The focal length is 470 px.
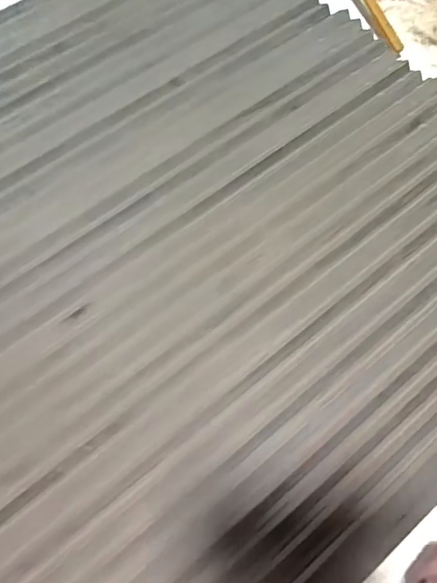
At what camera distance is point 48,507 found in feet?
1.15

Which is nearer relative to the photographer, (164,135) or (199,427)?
(199,427)

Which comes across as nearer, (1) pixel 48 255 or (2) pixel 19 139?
(1) pixel 48 255

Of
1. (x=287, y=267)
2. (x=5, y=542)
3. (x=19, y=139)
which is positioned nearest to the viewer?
(x=5, y=542)

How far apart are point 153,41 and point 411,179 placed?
0.31 m

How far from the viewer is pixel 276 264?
41.8 cm

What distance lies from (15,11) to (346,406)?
53.6cm

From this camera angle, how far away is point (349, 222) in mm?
427

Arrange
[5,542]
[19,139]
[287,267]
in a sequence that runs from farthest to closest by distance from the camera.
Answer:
[19,139], [287,267], [5,542]

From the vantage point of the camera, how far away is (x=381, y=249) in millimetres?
417

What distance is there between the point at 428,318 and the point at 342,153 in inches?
7.15

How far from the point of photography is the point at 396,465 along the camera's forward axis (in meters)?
0.35

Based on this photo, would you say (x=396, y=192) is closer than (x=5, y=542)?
No

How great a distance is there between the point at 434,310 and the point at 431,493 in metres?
0.15

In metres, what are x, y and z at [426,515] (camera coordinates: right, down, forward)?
(0.175, 0.188, 0.370)

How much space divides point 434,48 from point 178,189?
42.2 centimetres

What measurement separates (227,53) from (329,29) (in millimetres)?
123

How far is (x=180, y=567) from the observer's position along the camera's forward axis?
1.098 feet

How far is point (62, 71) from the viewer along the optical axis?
0.50m

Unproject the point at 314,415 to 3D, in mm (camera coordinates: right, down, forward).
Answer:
(78, 100, 366)

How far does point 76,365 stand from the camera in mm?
388

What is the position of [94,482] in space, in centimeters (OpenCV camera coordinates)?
(-9.4, 14.6, 35.7)

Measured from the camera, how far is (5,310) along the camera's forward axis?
16.08 inches
